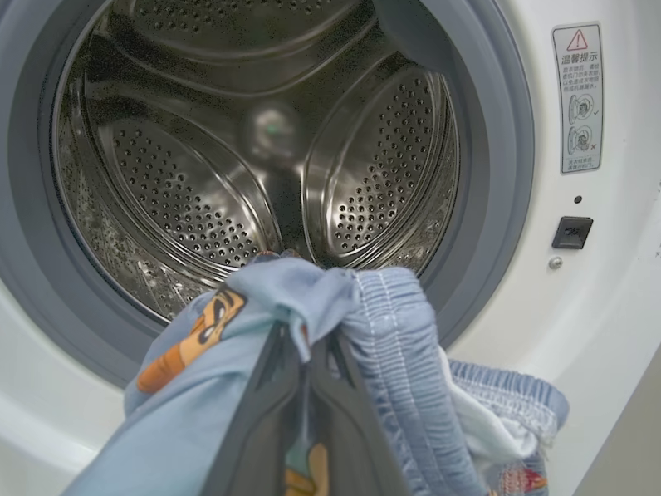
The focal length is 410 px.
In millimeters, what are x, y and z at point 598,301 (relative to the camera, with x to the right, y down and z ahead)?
(179, 36, 274)

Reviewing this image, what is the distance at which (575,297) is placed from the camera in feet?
0.919

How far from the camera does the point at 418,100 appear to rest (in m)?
0.537

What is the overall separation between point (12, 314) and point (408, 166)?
0.485m

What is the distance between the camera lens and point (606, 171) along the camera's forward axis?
246 millimetres

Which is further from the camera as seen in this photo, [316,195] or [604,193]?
[316,195]

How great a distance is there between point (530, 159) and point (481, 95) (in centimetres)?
5.0

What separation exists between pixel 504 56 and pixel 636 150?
0.101m

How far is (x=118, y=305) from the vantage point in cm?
30.6

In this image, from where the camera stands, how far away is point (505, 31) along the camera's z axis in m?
0.203

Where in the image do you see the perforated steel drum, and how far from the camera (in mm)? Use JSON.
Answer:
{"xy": [185, 180], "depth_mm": 541}

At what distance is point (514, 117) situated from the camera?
22.4 centimetres

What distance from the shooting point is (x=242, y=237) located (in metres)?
0.580

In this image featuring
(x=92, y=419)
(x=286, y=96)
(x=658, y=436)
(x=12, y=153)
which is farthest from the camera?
(x=658, y=436)

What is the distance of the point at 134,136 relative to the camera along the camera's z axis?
1.653 feet

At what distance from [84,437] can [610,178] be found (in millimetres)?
401

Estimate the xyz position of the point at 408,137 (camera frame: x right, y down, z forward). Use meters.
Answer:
(0.107, -0.151, 0.562)

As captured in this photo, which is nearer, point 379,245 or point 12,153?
point 12,153
